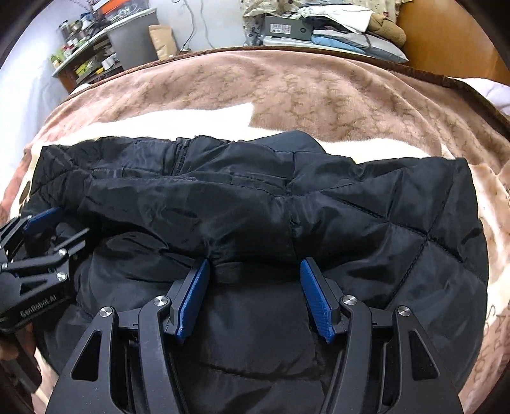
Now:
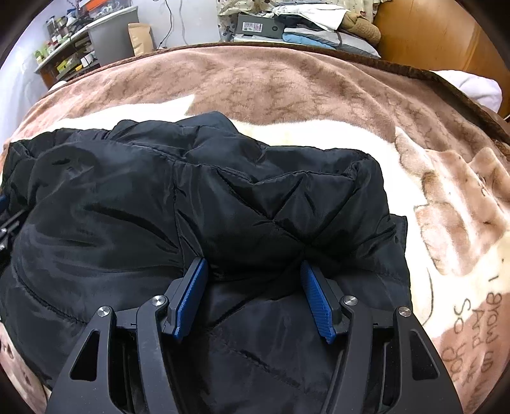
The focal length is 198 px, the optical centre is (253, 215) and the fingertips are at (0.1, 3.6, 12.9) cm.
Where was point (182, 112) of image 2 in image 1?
[246, 124]
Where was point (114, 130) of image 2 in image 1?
[192, 147]
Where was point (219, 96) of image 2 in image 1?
[281, 108]
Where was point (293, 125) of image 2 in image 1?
[360, 143]
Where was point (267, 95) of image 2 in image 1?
[328, 108]
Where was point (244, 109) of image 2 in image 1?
[310, 123]
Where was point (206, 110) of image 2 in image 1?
[272, 123]
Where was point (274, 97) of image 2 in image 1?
[336, 111]
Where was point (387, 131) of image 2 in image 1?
[435, 149]
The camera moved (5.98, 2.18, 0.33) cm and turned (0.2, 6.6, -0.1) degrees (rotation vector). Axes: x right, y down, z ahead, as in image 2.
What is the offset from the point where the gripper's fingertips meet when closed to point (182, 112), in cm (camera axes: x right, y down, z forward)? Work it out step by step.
Same point in image 1: (246, 124)
Lens distortion: too large to triangulate
Depth by eye: about 23.8 cm
Right of the camera: about -9.9 cm
Down from the camera: about -14.4 cm
Offset = (right, down, depth) - fingertips = (-9.9, -14.4, 23.8) - (0.1, 3.6, 12.9) = (-10.0, -18.0, 10.9) cm
Would closing now pinch that exact spot? no
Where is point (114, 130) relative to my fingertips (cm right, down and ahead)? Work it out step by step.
Same point in image 1: (192, 147)
Lens distortion: too large to triangulate
Depth by eye: about 14.9 cm
Right of the camera: about -14.0 cm
Down from the camera: about -8.6 cm
Offset = (right, down, depth) - fingertips = (-14.0, -8.6, 14.9) - (0.1, 3.6, 12.9) = (-14.1, -12.2, 2.0) cm
Would closing now pinch that exact spot? no
